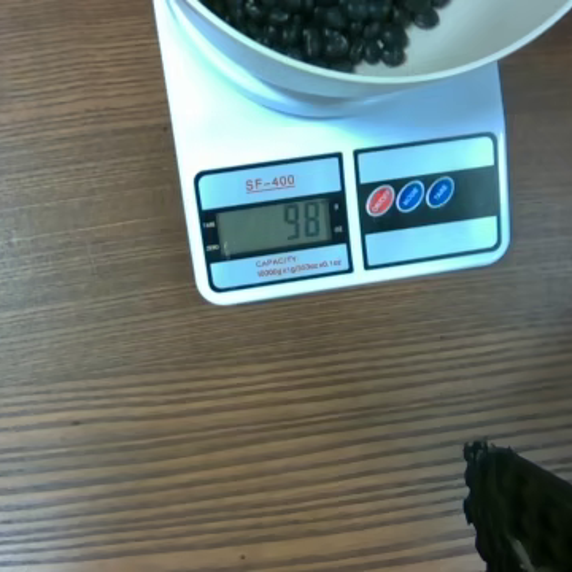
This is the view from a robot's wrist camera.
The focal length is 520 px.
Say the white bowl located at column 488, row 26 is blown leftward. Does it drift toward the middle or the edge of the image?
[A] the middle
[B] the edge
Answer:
A
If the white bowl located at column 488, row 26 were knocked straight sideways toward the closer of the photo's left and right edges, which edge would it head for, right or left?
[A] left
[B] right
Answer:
B
